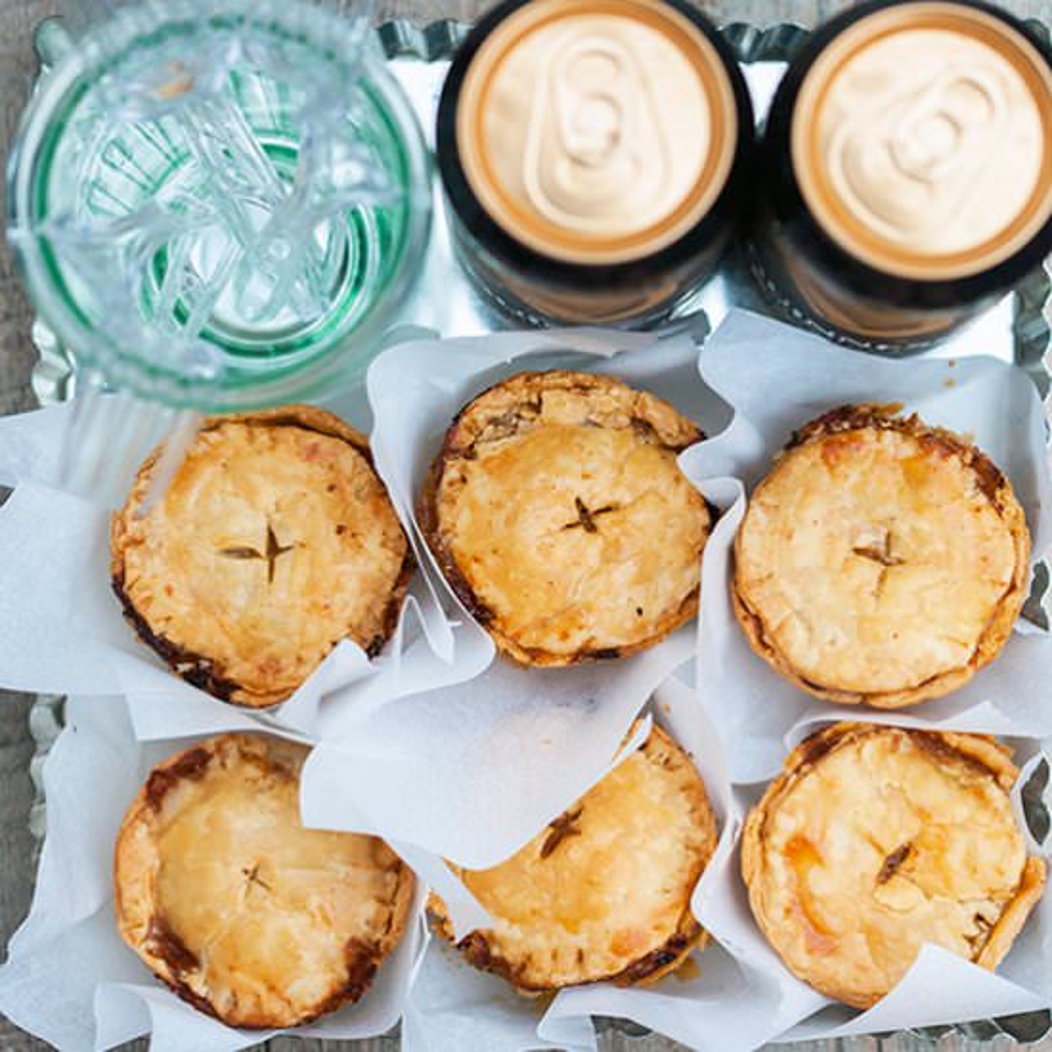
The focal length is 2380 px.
Prompt: What depth would a depth sensor at the camera report for the white parchment paper liner at pixel 509,708?
Response: about 63.6cm

Prompt: How far is the hand pie at pixel 253,888 from the white parchment paper liner at pixel 509,708?
Response: about 8.3cm

Prompt: From the camera, how far is the golden brown pie crust at pixel 878,559?
Response: about 60.8cm

Prompt: what's the real distance the surface at 725,555 to the golden brown pie crust at pixel 878,559
Response: about 3.9cm

Prompt: Give me the depth of the surface at 909,284.
Response: about 56.2cm

Prompt: Estimate depth: the hand pie at pixel 253,888.
Response: about 62.7cm

